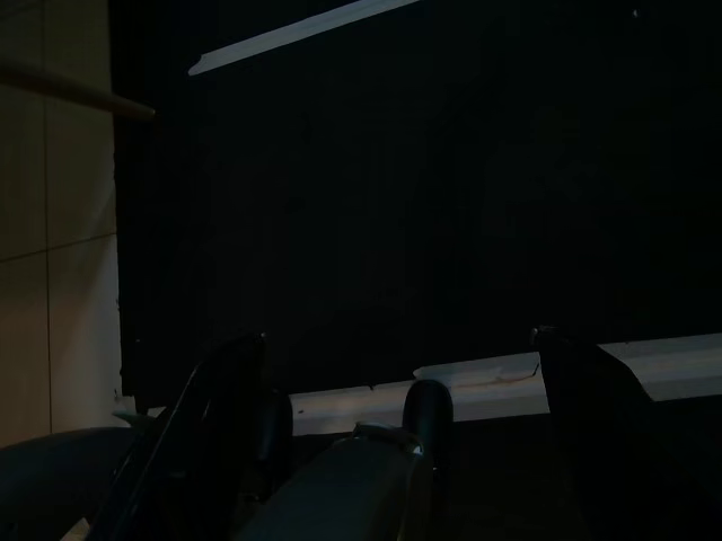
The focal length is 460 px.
How far is point (90, 102) from where the picture was taken in cm?
Answer:
72.5 centimetres
For point (313, 205) and point (34, 250), which is farther from the camera?
Answer:
Point (34, 250)
Is point (73, 319) farther from the camera than point (325, 72), or is it the other way around?
Answer:
Point (73, 319)
is point (305, 202) further away than 50 centimetres from cam
Answer:
Yes
